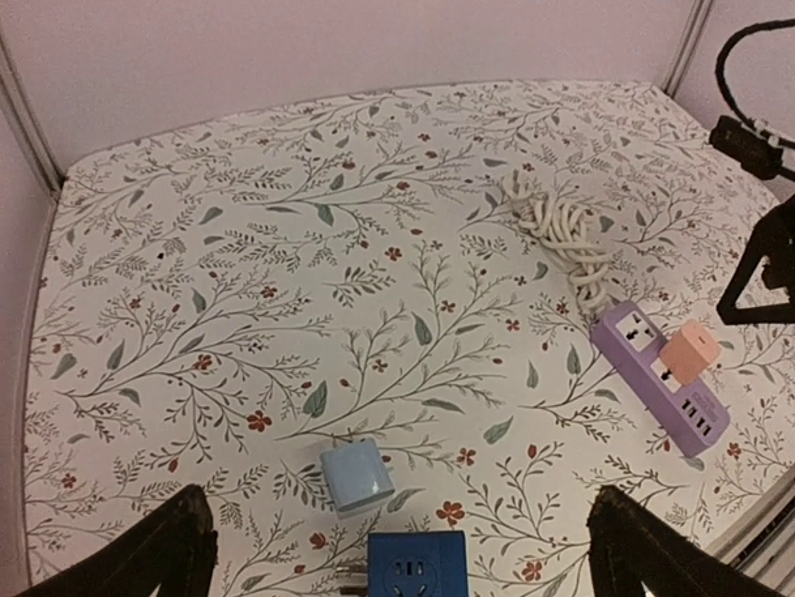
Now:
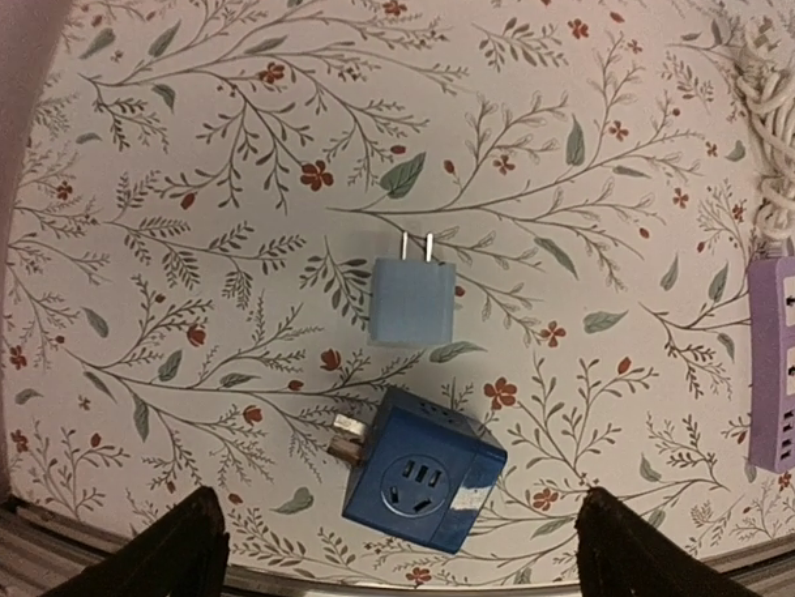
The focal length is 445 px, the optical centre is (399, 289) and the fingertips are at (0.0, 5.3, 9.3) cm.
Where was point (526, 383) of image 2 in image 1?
[466, 497]
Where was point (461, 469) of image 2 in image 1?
[435, 554]
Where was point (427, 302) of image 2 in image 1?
[367, 471]
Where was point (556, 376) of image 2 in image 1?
[485, 482]
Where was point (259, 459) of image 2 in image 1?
out of view
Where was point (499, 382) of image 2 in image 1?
[445, 505]
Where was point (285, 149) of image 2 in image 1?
[230, 410]
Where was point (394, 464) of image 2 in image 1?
[387, 570]
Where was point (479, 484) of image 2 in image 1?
[454, 557]
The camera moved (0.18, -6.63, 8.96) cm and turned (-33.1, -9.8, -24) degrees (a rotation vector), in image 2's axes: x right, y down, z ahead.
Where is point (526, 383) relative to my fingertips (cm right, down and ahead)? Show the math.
Match in image 1: (466, 497)
Lens distortion: too large to triangulate
Depth ≈ 24.8 cm
Right of the camera ≈ 7.4 cm
Down from the camera ≈ 5.5 cm
Offset = (right, down, depth) - fingertips = (7.4, 5.5, 24.8) - (0.0, 5.3, 9.3) = (7.4, 0.2, 15.5) cm
Between the fingers? no
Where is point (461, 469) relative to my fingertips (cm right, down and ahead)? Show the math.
Match in image 1: (435, 554)
Lens distortion: too large to triangulate
Depth ≈ 18.5 cm
Right of the camera ≈ 2.7 cm
Down from the camera ≈ 8.0 cm
Offset = (right, down, depth) - fingertips = (2.7, 8.0, 18.5) - (0.0, 5.3, 9.3) = (2.7, 2.7, 9.2) cm
Between the fingers? no
